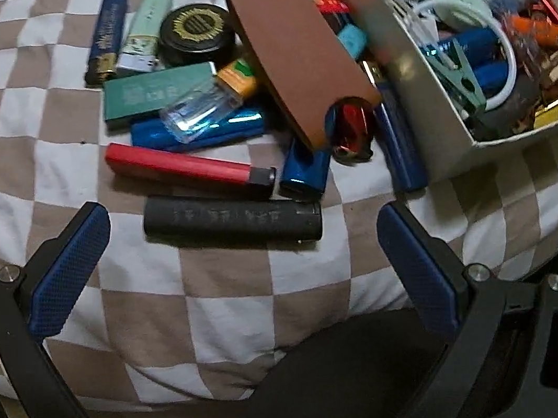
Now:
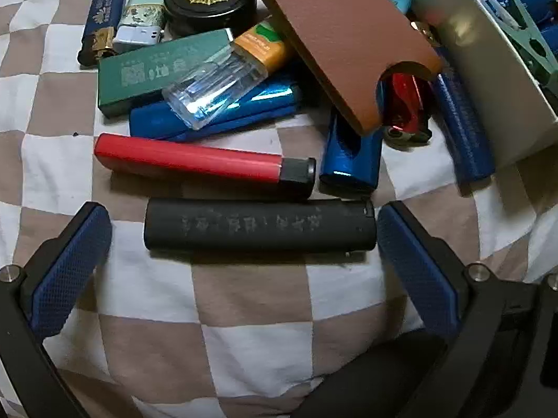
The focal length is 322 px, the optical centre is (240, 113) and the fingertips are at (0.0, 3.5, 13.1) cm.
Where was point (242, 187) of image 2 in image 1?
[219, 188]
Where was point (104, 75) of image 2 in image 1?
[109, 95]
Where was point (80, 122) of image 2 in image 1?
[87, 132]
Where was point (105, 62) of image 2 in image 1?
[109, 83]
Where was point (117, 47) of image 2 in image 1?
[119, 72]
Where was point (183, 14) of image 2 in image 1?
[175, 48]
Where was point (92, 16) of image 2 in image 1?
[96, 42]
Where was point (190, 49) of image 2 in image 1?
[181, 78]
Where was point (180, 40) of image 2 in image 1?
[172, 70]
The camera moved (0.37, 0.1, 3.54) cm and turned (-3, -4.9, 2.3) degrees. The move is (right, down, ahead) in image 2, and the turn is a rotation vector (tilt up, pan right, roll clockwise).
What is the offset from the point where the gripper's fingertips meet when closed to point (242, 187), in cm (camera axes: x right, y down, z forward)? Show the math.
In image 1: (219, 188)
Lens distortion: small
With the camera's turn undone = (219, 188) rotated by (3, 4.9, -2.3) degrees = (249, 171)
Parallax in y = 171 − 187 = -16 px
Pixels from centre = 171 − 113 = 58 px
Depth = (focal length × move down − pixels from centre × move ahead) / parallax = (322 × 0.1 − 58 × 3.54) / (-16) = (32.2 − 205.32) / (-16) = -173.12 / (-16) = 10.8 cm
Right of the camera = (x − centre x) × depth / focal length = (242 − 240) × 10.8 / 322 = 0.1 cm
Down from the camera = (y − centre y) × depth / focal length = (187 − 113) × 10.8 / 322 = 2.5 cm
From the fingertips = (right, down, depth) − fingertips = (0.1, 2.5, 10.8) − (0.0, 3.5, 13.1) = (0.1, -1.0, -2.3) cm
Would the fingertips close on that exact spot? maybe
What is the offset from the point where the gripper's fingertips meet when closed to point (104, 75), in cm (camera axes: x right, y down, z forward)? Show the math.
In image 1: (109, 95)
Lens distortion: small
With the camera's turn undone = (109, 95) rotated by (3, 4.9, -2.3) degrees = (139, 83)
Parallax in x = 139 − 104 = 35 px
Pixels from centre = 139 − 240 = -101 px
Depth = (focal length × move right − pixels from centre × move ahead) / parallax = (322 × 0.37 − (-101) × 3.54) / 35 = (119.14 − (-357.54)) / 35 = 476.68 / 35 = 13.6 cm
Right of the camera ≈ -6.1 cm
Down from the camera ≈ -1.7 cm
From the fingertips = (right, down, depth) − fingertips = (-6.1, -1.7, 13.6) − (0.0, 3.5, 13.1) = (-6.1, -5.2, 0.5) cm
Would the fingertips close on that exact spot? no
